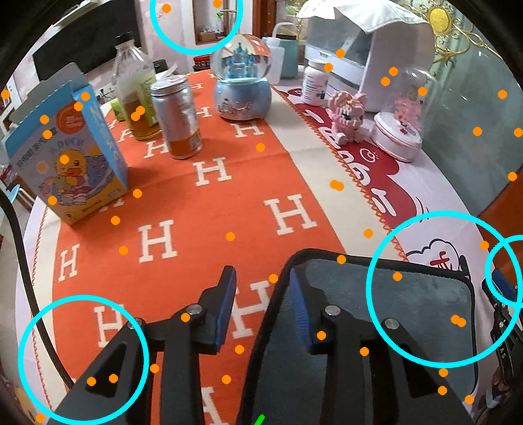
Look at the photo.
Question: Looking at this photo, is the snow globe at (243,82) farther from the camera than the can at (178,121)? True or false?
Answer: true

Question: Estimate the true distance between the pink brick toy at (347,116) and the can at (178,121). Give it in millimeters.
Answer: approx. 243 millimetres

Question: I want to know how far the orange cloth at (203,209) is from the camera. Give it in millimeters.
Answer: approx. 218 millimetres

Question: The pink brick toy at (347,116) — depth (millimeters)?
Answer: approx. 258 millimetres

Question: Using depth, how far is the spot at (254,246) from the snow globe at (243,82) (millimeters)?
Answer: approx. 251 millimetres

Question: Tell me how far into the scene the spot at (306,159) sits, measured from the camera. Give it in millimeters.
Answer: approx. 266 millimetres

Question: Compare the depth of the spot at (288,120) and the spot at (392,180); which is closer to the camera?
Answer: the spot at (392,180)

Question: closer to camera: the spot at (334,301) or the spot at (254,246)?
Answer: the spot at (334,301)

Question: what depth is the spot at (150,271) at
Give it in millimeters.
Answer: approx. 179 millimetres

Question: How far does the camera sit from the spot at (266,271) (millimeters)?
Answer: approx. 184 millimetres

